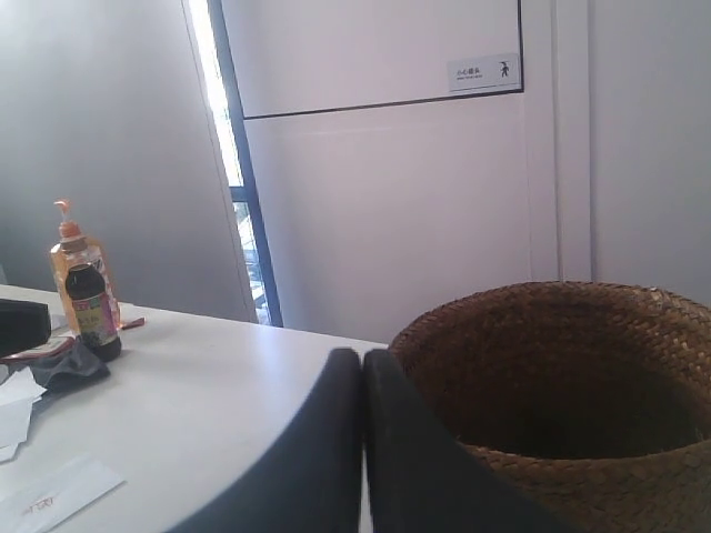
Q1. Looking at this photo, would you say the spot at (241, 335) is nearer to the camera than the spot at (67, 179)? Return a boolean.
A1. true

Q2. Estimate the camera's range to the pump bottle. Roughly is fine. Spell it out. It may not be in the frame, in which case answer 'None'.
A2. one hundred centimetres

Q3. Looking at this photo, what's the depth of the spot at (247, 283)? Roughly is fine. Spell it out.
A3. one hundred sixty-one centimetres

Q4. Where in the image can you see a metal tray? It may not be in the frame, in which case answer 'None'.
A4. None

